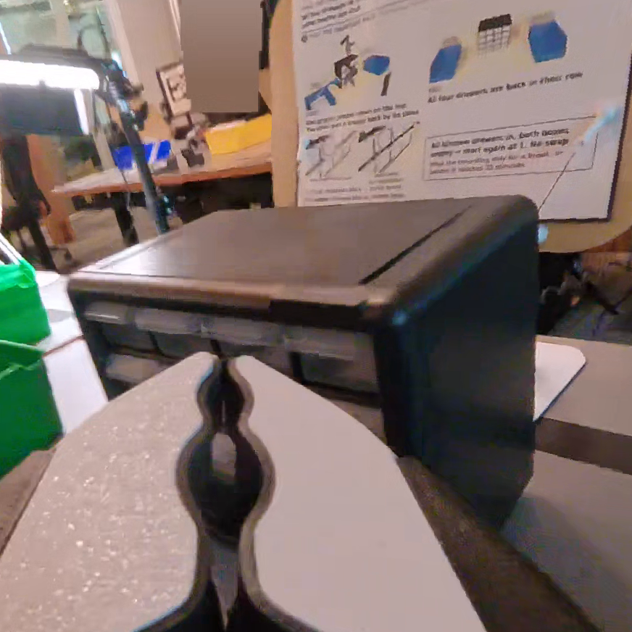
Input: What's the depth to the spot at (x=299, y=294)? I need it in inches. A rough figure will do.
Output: 11 inches.
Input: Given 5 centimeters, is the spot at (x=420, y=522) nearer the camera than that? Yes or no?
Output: No.
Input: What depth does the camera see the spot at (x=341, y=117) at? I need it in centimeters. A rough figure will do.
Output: 58 centimeters.
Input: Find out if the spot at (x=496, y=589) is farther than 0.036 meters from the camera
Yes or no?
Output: Yes.
